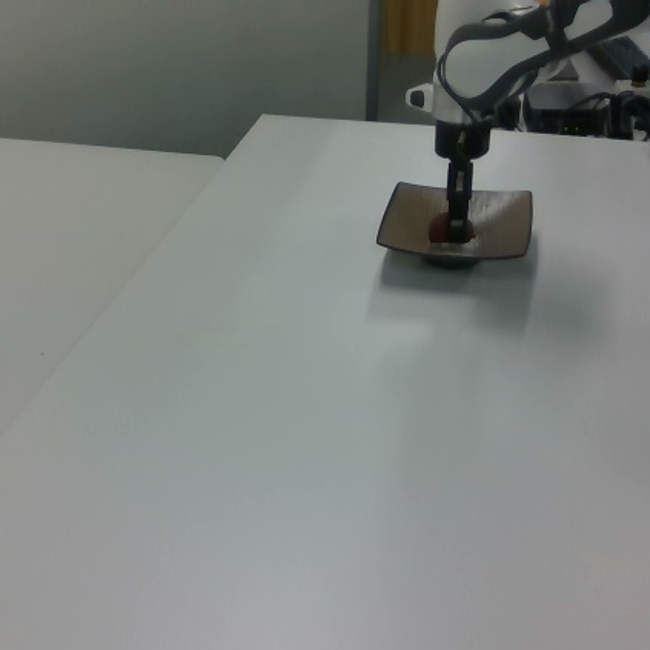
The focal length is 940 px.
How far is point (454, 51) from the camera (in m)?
1.127
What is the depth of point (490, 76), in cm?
110.4
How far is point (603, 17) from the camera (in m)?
1.002
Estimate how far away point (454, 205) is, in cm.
132.1
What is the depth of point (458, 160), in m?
1.304
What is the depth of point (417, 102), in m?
1.328
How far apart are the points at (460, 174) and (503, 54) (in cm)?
24.6
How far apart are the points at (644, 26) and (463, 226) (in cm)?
41.5
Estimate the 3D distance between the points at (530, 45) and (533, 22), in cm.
2.5
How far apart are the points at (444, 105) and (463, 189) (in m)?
0.117
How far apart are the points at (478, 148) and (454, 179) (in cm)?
5.2
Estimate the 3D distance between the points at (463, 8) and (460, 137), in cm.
17.2
